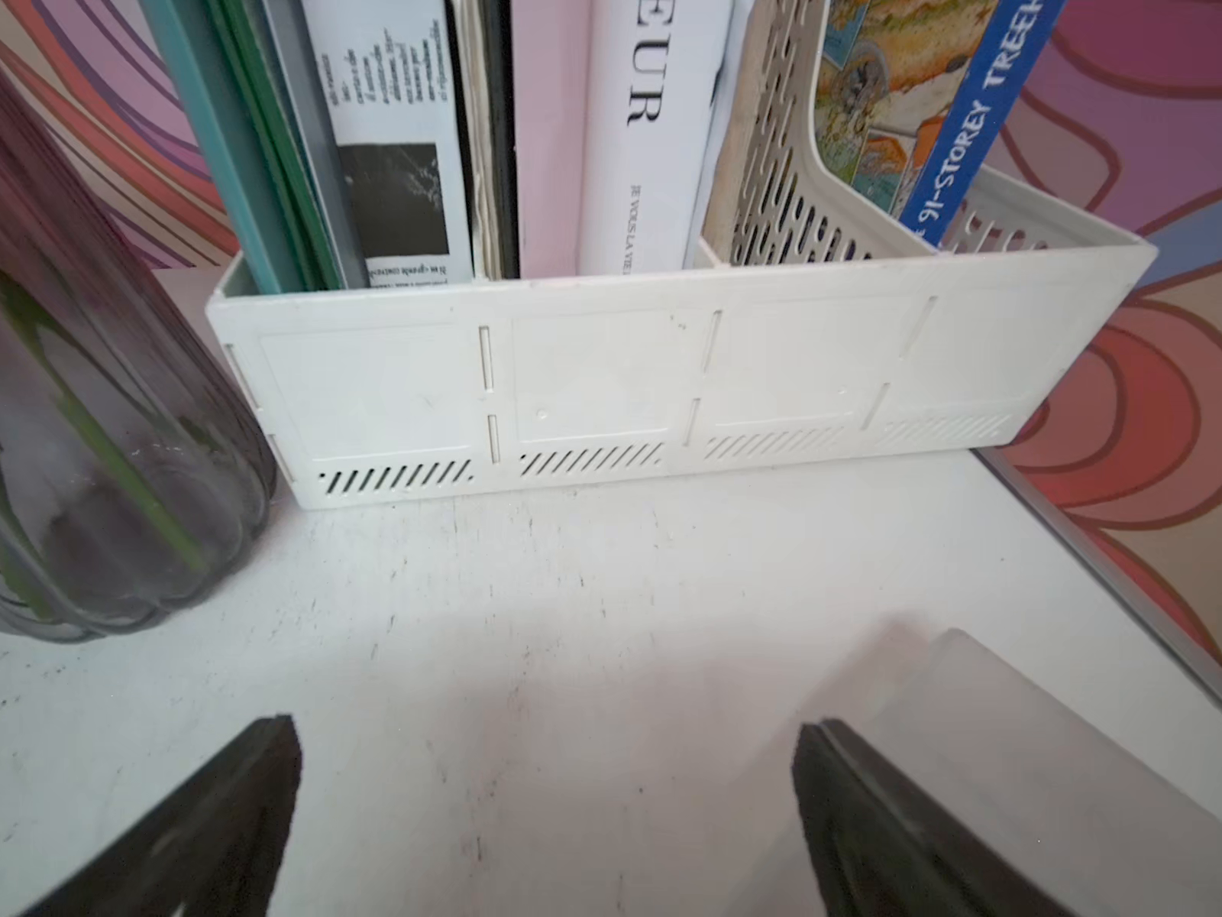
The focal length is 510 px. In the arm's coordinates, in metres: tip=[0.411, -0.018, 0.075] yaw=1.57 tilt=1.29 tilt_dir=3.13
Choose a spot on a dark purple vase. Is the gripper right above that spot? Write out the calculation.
Dark purple vase: at (30, 398)
Spot straight below the gripper: (549, 845)
Error right in the picture ~ -0.140 m
Error up in the picture ~ 0.072 m
Picture right, in the arm's axes = (cos(yaw), sin(yaw)) = (cos(1.57), sin(1.57)) = (0.001, 1.000)
Picture up, in the arm's axes = (-sin(yaw), cos(yaw)) = (-1.000, 0.001)
Move = error right * picture right + error up * picture up = -0.140 * (0.001, 1.000) + 0.072 * (-1.000, 0.001) = (-0.072, -0.140) m
Target = tip + move = (0.411, -0.018) + (-0.072, -0.140) = (0.339, -0.158) m
Length of the move = sqrt((-0.072)**2 + (-0.140)**2) = 0.157 m
Lined up (within 0.02 m)? 0.157 >= 0.02, so no
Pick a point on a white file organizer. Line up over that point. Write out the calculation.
White file organizer: at (641, 380)
Spot straight below the gripper: (549, 845)
Error right in the picture ~ 0.032 m
Error up in the picture ~ 0.130 m
Picture right, in the arm's axes = (cos(yaw), sin(yaw)) = (cos(1.57), sin(1.57)) = (0.001, 1.000)
Picture up, in the arm's axes = (-sin(yaw), cos(yaw)) = (-1.000, 0.001)
Move = error right * picture right + error up * picture up = 0.032 * (0.001, 1.000) + 0.130 * (-1.000, 0.001) = (-0.130, 0.032) m
Target = tip + move = (0.411, -0.018) + (-0.130, 0.032) = (0.281, 0.014) m
Length of the move = sqrt((-0.130)**2 + 0.032**2) = 0.134 m
Lined up before moving (within 0.02 m)? 0.134 >= 0.02, so no
